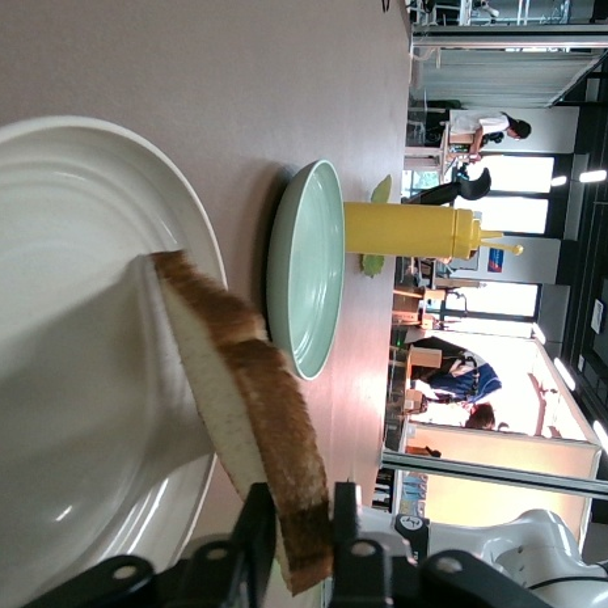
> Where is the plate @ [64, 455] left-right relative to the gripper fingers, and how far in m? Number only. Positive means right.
-0.088
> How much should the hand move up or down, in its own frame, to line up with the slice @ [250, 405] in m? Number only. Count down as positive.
-0.038
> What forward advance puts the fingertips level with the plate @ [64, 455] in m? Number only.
0.018
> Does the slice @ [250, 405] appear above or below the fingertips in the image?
above
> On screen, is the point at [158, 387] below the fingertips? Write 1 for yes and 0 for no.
0
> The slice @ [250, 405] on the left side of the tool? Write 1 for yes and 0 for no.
1
